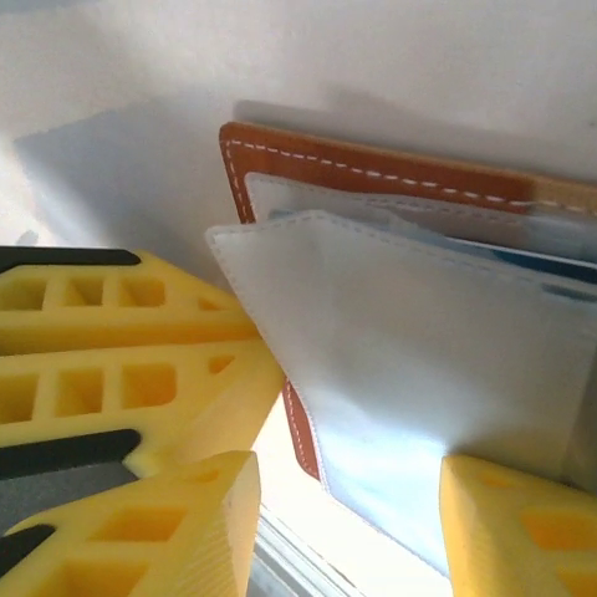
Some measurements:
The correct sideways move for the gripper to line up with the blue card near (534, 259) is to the right.
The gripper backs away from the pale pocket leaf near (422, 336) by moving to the left.
